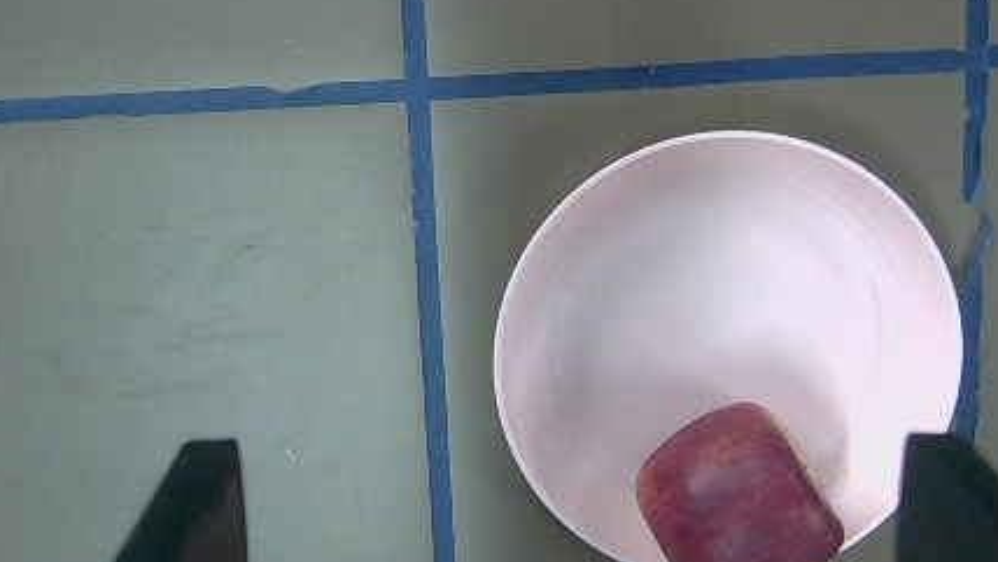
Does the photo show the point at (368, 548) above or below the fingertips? below
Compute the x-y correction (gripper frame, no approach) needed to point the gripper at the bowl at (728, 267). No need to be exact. 85 millimetres to the right; 54 millimetres down
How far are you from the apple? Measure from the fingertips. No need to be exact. 291 millimetres
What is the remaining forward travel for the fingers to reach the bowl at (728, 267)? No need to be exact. 315 millimetres
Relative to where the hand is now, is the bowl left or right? right
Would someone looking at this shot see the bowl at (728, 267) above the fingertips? yes
